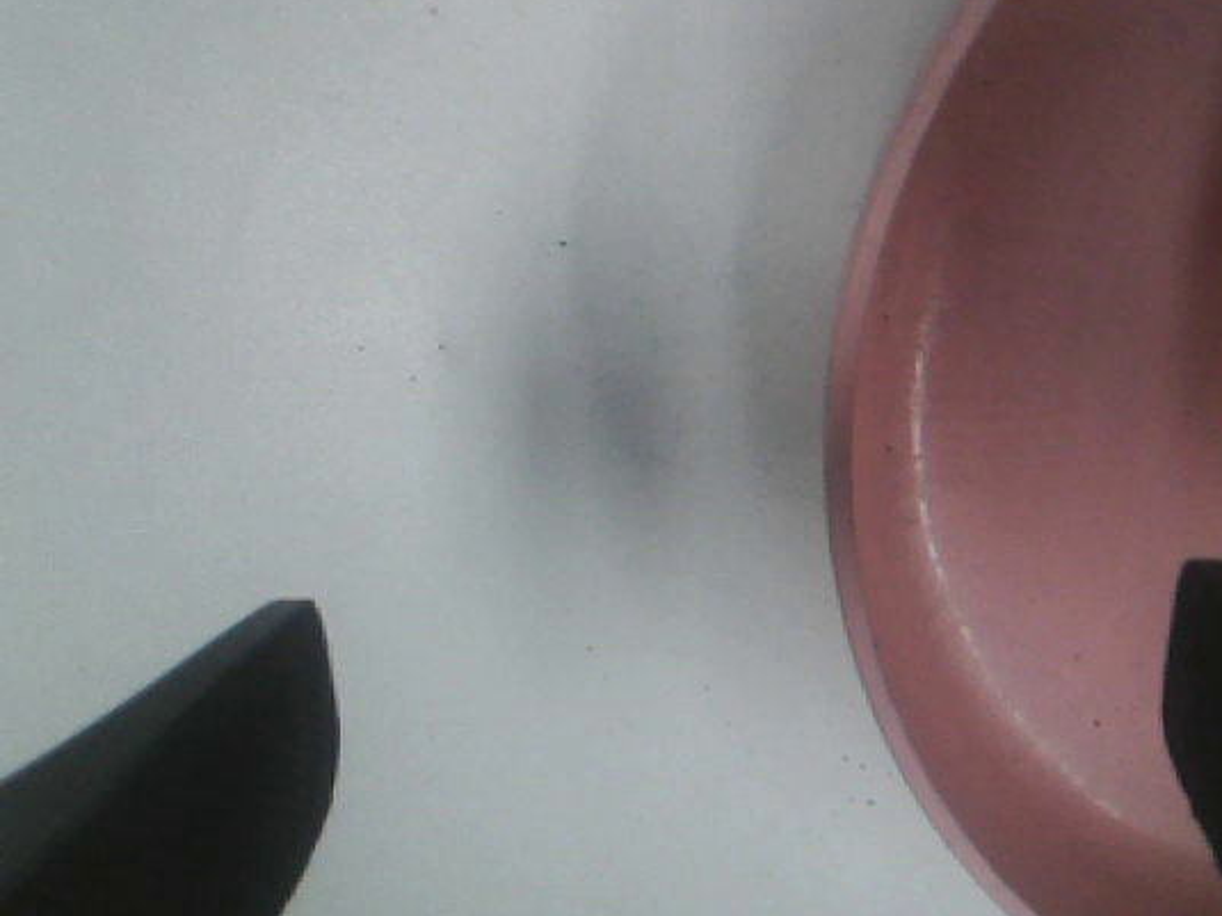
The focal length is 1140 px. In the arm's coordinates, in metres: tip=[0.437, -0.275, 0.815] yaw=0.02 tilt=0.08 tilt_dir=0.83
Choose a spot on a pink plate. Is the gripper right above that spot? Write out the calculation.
Pink plate: pixel (1083, 400)
Where the gripper would land: (703, 452)
Error right in the picture ~ 0.058 m
Error up in the picture ~ 0.008 m
Picture right, in the arm's axes = (cos(yaw), sin(yaw)) = (cos(0.02), sin(0.02)) = (1.000, 0.020)
Picture up, in the arm's axes = (-sin(yaw), cos(yaw)) = (-0.020, 1.000)
Move = error right * picture right + error up * picture up = 0.058 * (1.000, 0.020) + 0.008 * (-0.020, 1.000) = (0.058, 0.009) m
New position = tip + move = (0.437, -0.275) + (0.058, 0.009) = (0.495, -0.266) m
Length of the move = sqrt(0.058**2 + 0.009**2) = 0.059 m
Lined up (within 0.02 m)? 0.059 >= 0.02, so no
